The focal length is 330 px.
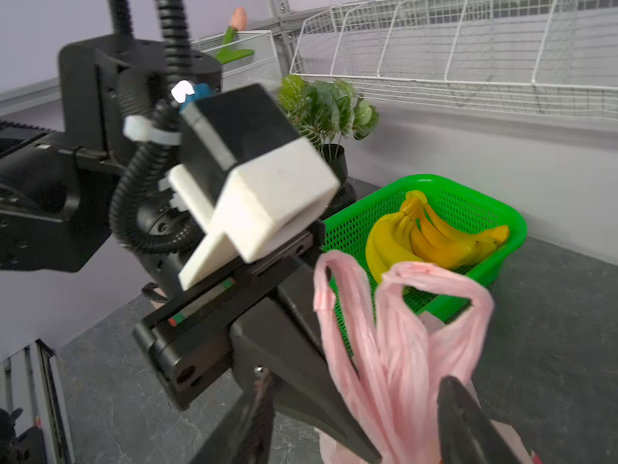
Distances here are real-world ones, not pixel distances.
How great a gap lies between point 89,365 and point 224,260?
24.13 inches

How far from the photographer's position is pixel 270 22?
75.3 cm

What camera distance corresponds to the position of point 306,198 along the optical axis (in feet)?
0.321

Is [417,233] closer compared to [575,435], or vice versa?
[575,435]

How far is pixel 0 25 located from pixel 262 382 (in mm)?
709

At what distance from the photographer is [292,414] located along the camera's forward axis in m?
0.138

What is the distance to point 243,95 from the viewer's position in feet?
0.346

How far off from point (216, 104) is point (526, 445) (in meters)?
0.440

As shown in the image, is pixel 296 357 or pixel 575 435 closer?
pixel 296 357

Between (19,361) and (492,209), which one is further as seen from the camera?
(19,361)

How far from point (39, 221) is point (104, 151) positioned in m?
0.044

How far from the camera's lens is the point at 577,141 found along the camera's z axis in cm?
44.8

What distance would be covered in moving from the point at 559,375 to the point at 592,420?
0.169 ft

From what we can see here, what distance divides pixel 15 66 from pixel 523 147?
82.3 centimetres

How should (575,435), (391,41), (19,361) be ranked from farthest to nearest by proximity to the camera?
1. (19,361)
2. (391,41)
3. (575,435)

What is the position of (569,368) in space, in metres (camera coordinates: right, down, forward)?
(0.325, 0.158, 0.385)

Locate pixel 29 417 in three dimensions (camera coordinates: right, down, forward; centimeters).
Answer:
(-41.3, 25.6, 58.2)

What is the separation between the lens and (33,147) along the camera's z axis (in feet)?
0.704

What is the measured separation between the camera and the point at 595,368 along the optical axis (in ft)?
1.233

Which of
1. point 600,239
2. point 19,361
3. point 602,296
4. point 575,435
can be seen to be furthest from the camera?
point 19,361

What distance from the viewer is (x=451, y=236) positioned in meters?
0.561

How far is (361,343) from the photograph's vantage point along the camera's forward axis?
5.51 inches

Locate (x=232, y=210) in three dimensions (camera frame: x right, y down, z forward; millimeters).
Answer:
(-22, -6, 102)
